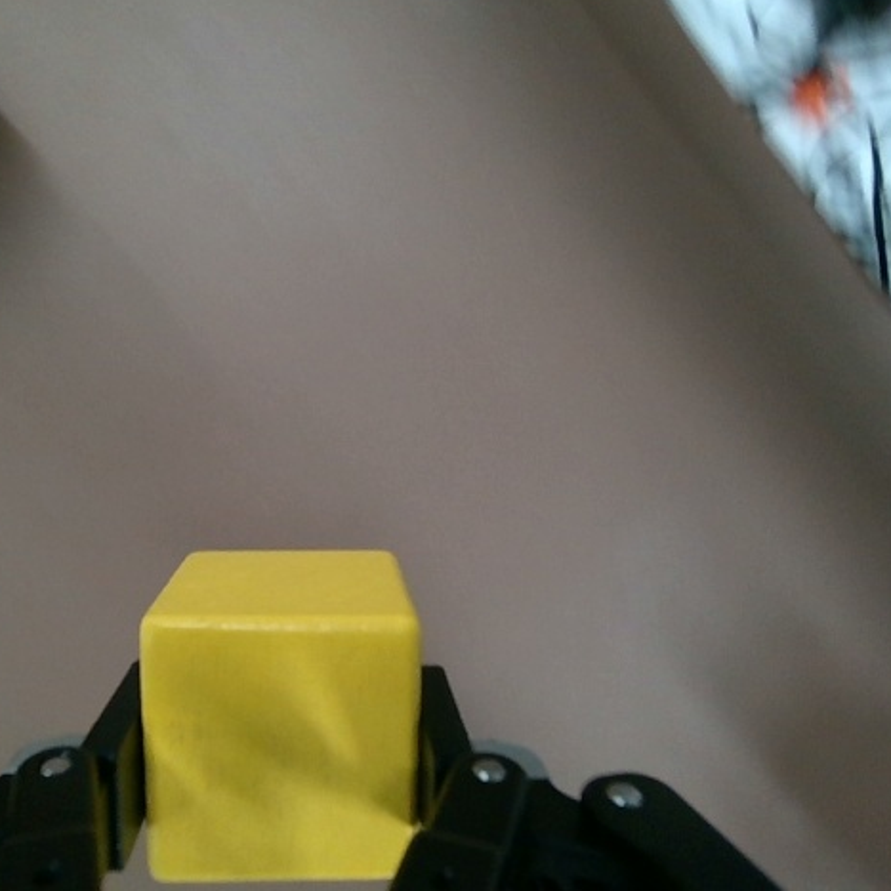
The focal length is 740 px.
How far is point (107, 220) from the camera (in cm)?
47.4
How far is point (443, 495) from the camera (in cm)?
49.7
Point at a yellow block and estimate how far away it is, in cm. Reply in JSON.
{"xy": [281, 718], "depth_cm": 13.2}
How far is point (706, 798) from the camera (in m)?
0.52
